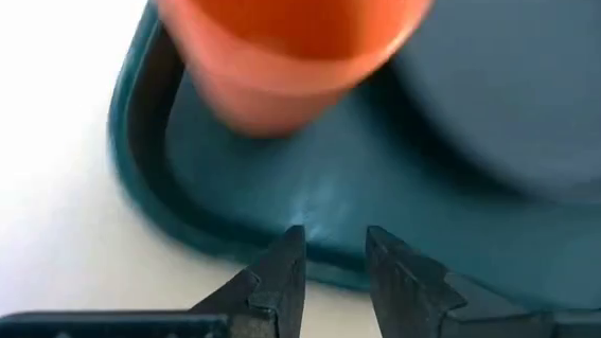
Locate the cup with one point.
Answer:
(285, 50)

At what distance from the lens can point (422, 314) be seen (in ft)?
0.21

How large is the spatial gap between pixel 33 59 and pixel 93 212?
94mm

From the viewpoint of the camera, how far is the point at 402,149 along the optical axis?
0.732 ft

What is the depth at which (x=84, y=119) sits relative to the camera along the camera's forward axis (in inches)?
7.79

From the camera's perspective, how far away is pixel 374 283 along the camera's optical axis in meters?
0.09

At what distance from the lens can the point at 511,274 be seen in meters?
0.23

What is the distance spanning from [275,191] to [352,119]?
0.07m

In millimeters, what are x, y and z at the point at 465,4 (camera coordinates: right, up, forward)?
(117, 116, 243)

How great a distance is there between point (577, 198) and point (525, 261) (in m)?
0.06

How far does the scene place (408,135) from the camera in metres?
0.23

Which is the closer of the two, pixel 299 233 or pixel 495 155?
pixel 299 233

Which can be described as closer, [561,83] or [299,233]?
[299,233]

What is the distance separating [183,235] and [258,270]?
0.12 meters

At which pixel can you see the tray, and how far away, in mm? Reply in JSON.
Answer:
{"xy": [164, 193], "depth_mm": 188}

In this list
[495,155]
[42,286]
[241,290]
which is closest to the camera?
[241,290]

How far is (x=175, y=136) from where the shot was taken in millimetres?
197

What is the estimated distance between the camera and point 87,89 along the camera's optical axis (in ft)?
0.66

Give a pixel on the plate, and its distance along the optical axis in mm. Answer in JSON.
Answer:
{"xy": [524, 103], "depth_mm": 239}

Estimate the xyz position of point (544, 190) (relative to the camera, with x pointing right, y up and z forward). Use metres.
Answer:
(0.165, -0.014, 0.228)
